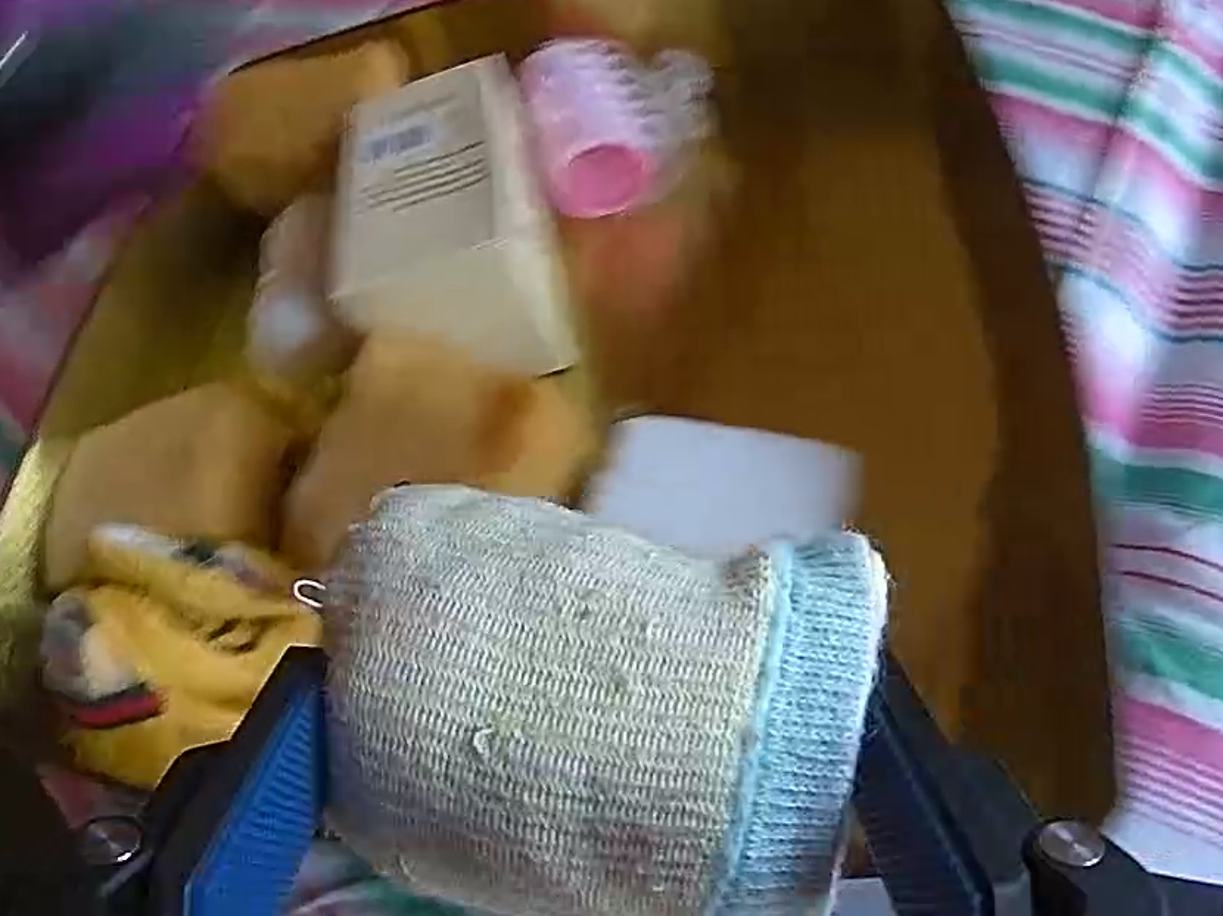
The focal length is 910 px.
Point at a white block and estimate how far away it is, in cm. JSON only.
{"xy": [727, 482], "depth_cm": 20.0}
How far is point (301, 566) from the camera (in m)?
0.215
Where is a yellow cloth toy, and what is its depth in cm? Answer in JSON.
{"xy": [167, 644], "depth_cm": 18.8}
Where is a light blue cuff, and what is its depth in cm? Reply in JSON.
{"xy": [812, 740], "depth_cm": 9.8}
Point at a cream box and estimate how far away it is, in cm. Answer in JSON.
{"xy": [447, 217], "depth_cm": 23.5}
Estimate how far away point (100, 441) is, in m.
0.247
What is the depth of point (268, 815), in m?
0.089
